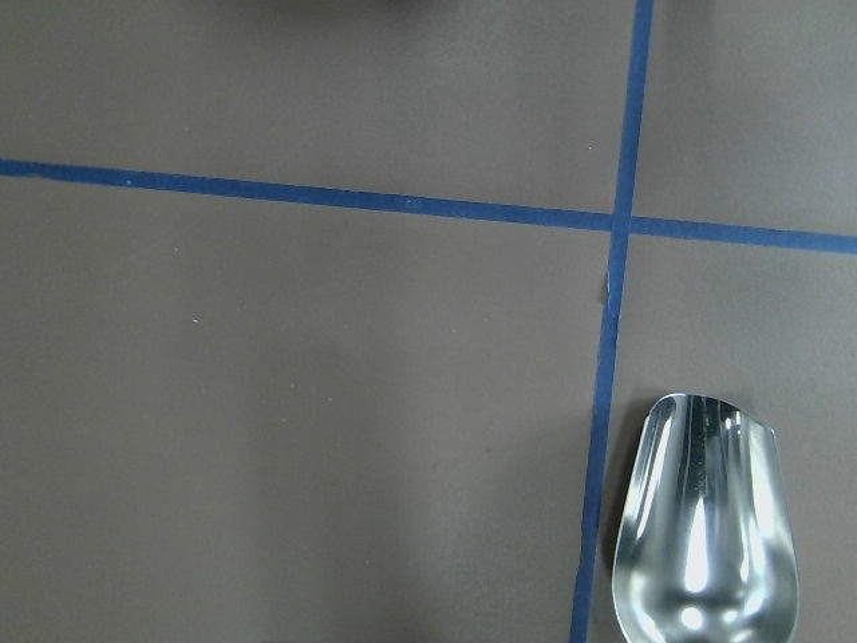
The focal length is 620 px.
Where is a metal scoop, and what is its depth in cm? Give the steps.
Position in the image: (702, 536)
Endpoints: (621, 518), (788, 518)
Size in the image = 788 − 621 = 167 px
Real size ≈ 9.1 cm
Depth = focal length × real size ÷ size in the image = 620 × 9.1 ÷ 167 = 33.8 cm
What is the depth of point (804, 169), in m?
0.35
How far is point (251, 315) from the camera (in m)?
0.36
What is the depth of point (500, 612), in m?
0.36
